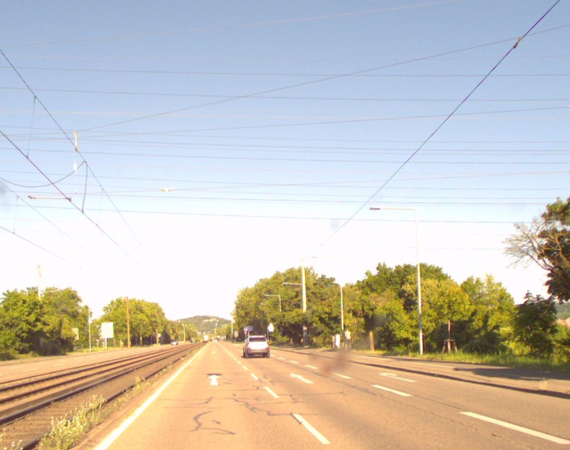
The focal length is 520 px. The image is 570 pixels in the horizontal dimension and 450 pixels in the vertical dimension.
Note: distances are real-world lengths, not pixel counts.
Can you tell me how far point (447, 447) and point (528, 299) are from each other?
21.7 meters

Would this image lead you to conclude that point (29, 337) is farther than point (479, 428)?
Yes

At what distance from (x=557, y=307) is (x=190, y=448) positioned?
76.2 feet

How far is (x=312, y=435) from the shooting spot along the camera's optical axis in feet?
25.2

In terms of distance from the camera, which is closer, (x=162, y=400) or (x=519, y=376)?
(x=162, y=400)

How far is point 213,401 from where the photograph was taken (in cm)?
1164

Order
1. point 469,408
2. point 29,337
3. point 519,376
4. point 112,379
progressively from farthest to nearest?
point 29,337, point 112,379, point 519,376, point 469,408

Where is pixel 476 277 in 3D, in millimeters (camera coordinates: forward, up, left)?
(79836, -8016, -26811)

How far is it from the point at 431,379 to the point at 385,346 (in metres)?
25.2

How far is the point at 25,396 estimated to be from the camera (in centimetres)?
1400

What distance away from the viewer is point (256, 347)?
37.1 meters

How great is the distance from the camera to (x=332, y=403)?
11339mm

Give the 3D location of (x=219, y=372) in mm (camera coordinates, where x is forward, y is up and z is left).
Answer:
(21623, -6219, 2881)

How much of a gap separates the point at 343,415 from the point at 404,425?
1.42 meters

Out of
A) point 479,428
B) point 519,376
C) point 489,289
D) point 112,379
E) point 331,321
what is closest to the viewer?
point 479,428

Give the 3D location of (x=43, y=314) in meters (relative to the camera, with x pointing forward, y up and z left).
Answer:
(56.41, -9.85, 28.12)

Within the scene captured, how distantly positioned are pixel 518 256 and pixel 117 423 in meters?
16.5

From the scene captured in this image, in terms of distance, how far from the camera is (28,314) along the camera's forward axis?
178 ft

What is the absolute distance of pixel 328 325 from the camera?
5365cm

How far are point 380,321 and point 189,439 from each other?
34.4 meters

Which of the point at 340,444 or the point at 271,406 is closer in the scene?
the point at 340,444

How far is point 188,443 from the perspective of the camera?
6.83 metres

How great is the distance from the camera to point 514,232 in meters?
19.9
